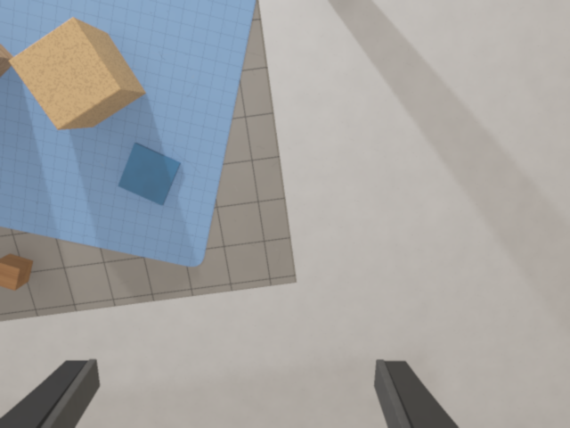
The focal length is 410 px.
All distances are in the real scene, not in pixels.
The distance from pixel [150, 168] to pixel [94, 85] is 4.1 inches.
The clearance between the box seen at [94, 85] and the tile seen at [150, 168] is 1.4 inches.
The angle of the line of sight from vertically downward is 14°.
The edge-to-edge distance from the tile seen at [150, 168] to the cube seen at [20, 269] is 5.2 inches.
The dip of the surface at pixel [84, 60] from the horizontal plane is 0°.
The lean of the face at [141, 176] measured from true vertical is 90°.
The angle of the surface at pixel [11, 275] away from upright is 90°.
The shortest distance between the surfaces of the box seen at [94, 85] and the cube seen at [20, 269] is 6.5 inches.
